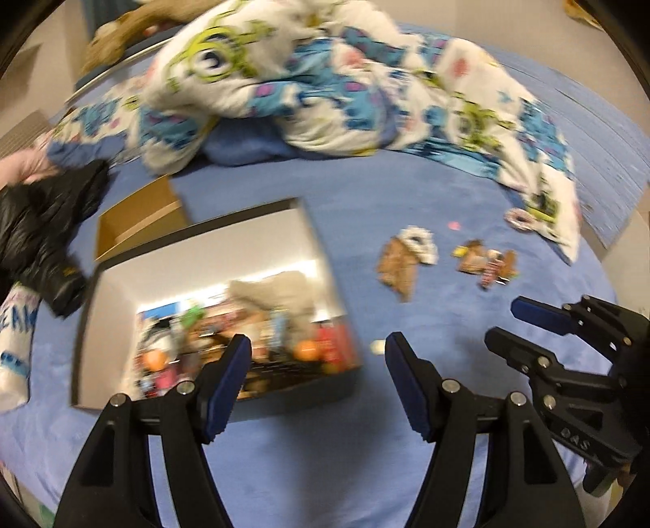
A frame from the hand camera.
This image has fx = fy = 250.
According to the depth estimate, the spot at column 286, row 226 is 30.7 cm from the camera.
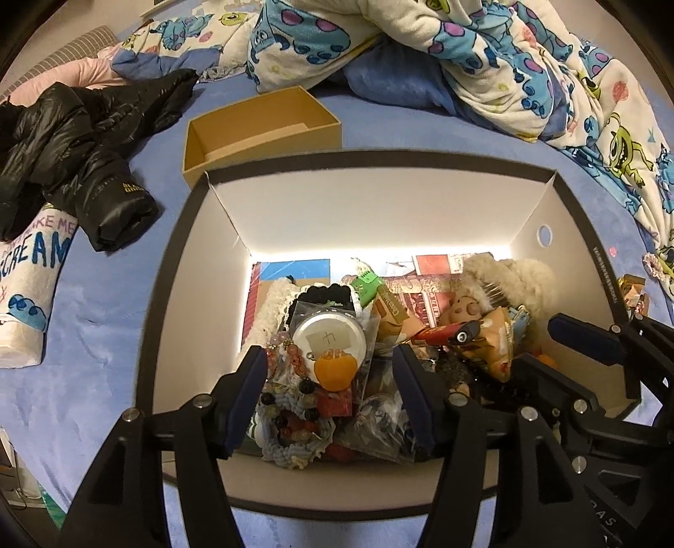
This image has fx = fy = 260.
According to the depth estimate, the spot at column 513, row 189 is 17.5 cm from the camera.
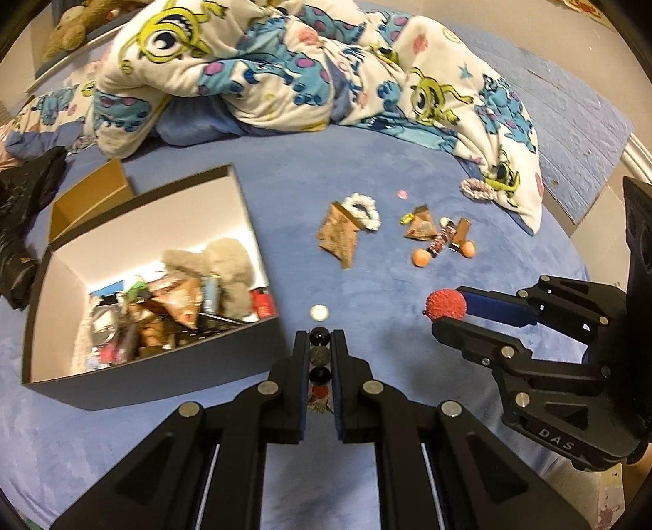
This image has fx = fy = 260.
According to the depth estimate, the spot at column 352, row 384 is 8.4 cm from the camera.
